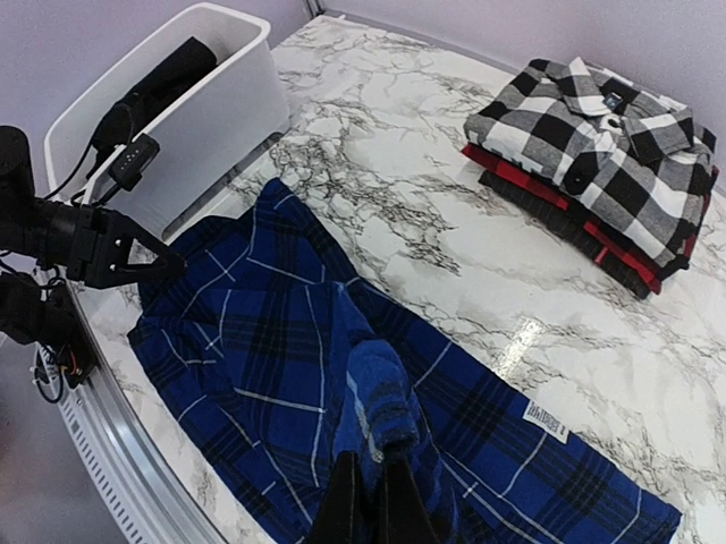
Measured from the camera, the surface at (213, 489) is 14in away.
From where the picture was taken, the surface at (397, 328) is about 15in away.
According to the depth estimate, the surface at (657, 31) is 12in from the camera.
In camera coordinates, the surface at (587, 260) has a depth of 15in.
